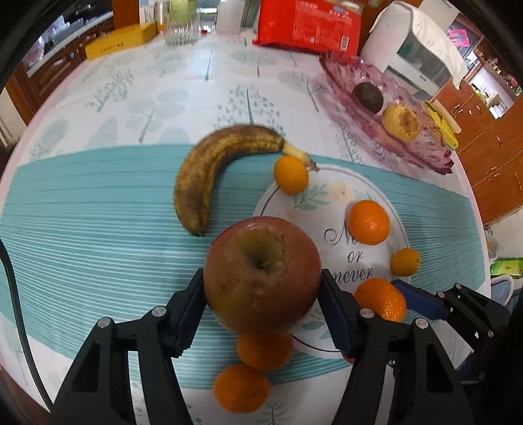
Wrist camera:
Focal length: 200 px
object width the big red-green apple (m): 0.057
camera range to the orange near column 376, row 294 (m): 0.112
the white round plate depth (m): 0.192
range the white round plate near column 318, row 210 to the dark avocado near column 367, row 93 (m): 0.228
farther of the big red-green apple and the dark avocado: dark avocado
